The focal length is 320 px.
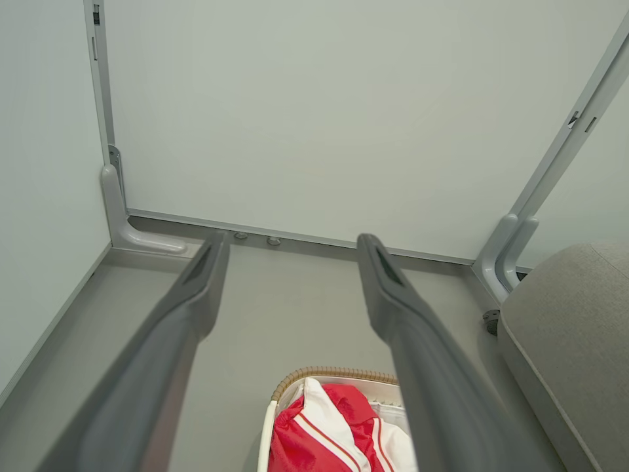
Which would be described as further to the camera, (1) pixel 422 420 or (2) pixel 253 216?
(2) pixel 253 216

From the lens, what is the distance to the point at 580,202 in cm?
85.8

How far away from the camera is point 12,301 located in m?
0.372

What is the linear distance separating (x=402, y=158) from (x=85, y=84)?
62.9cm

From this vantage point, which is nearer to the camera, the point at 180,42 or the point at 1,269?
the point at 1,269

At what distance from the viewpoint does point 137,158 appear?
2.215ft

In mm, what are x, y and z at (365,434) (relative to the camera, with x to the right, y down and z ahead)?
(71, 274, 451)

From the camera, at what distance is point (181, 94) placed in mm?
608

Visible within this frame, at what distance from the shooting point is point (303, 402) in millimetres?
435

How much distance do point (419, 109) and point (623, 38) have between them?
42.1cm

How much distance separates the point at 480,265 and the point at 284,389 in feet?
2.328

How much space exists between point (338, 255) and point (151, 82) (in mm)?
629

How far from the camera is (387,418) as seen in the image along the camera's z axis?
49.4cm

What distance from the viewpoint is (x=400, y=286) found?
85 millimetres

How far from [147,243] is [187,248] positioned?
84 mm

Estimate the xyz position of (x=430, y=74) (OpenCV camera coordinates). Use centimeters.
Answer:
(23.0, -32.1, 63.9)

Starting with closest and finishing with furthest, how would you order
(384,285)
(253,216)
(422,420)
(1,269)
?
(422,420) → (384,285) → (1,269) → (253,216)

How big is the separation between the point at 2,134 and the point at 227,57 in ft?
1.302

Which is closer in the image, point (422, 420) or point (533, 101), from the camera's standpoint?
point (422, 420)

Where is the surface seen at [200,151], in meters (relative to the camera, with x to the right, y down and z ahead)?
(-0.249, -0.188, 0.679)

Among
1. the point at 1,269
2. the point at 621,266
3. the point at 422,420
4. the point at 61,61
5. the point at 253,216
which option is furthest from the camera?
the point at 253,216

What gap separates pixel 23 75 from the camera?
324mm

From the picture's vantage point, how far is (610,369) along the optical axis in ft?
1.589
